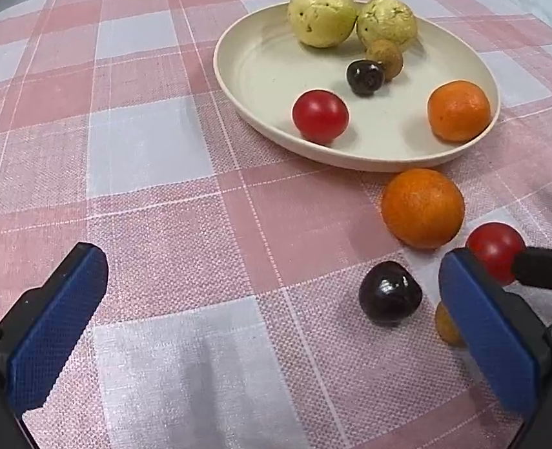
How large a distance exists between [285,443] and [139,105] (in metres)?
0.218

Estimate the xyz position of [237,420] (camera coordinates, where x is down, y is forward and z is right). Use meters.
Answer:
(0.078, 0.141, -0.014)

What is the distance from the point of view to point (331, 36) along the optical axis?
0.265 m

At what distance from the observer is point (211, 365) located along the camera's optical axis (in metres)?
0.154

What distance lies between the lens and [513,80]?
0.942 feet

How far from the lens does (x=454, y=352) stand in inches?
6.20

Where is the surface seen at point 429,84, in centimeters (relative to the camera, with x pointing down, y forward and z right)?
(-10.0, 26.8, 11.6)

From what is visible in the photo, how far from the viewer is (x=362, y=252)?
0.188 metres

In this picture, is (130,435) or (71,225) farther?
(71,225)

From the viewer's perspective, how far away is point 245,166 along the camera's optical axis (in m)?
0.218

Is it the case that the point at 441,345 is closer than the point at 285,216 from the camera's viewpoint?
Yes

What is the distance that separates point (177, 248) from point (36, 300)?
0.102 meters

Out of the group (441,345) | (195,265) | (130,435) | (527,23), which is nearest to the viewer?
(130,435)

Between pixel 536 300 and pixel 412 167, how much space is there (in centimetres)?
9.8

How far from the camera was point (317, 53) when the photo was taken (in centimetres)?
28.6

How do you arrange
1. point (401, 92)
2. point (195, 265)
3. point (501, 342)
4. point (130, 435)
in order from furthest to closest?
point (401, 92), point (195, 265), point (130, 435), point (501, 342)

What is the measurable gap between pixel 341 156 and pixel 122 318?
0.413 ft

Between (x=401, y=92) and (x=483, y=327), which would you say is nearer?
(x=483, y=327)

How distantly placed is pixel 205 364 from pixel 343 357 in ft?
0.182

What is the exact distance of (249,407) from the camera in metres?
0.144

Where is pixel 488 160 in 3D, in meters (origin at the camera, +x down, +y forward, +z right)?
(-0.035, 0.226, 0.136)

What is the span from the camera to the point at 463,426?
0.137 meters
